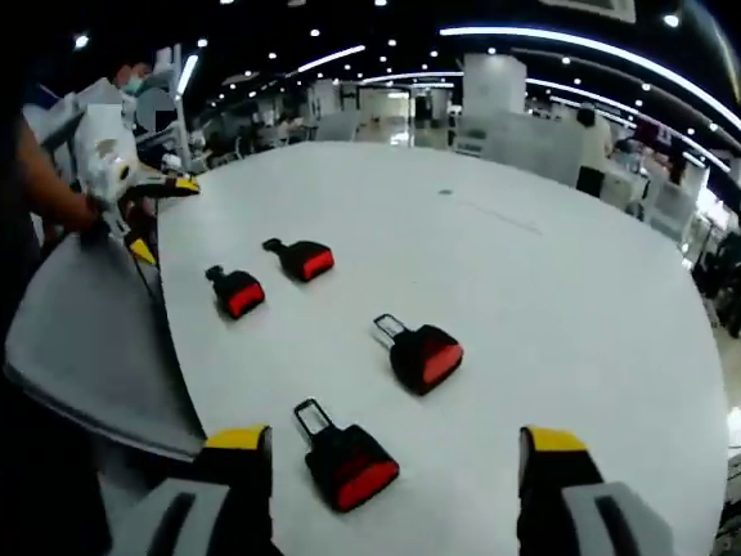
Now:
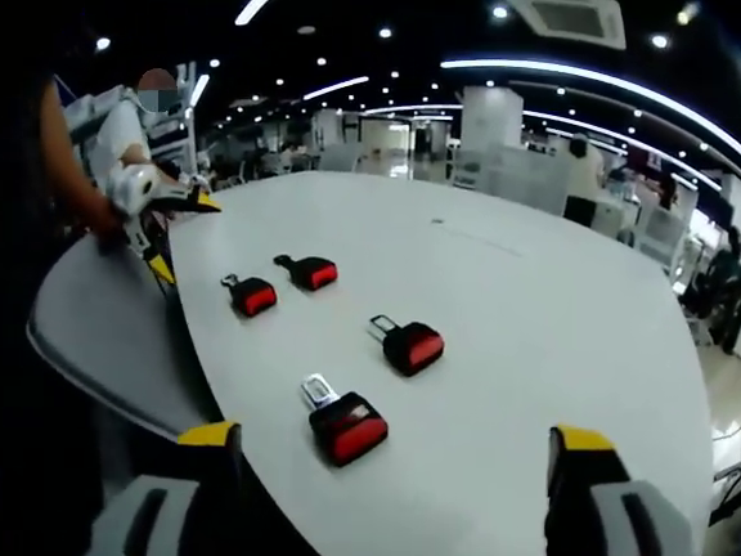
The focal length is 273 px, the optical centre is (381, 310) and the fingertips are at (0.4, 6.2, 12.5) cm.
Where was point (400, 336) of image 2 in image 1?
[411, 345]
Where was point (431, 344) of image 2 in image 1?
[449, 355]
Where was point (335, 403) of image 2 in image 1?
[335, 440]
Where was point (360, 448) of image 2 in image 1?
[367, 493]
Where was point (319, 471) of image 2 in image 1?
[323, 515]
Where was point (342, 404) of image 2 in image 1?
[344, 443]
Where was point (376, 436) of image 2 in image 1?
[385, 479]
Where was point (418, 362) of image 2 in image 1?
[434, 378]
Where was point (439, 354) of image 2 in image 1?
[457, 365]
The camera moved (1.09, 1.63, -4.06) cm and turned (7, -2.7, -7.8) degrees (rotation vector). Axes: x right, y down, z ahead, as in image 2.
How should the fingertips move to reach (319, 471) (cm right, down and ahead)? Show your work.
In image 1: (323, 515)
Lens distortion: too large to triangulate
Depth ≈ 17.8 cm
Right of the camera ≈ -4.7 cm
Down from the camera ≈ 12.3 cm
Offset = (right, down, depth) - fingertips = (-4.7, 12.3, 17.8) - (0.4, 6.2, 12.5) = (-5.1, 6.1, 5.3) cm
If I closed now, would that point be between the fingertips? no
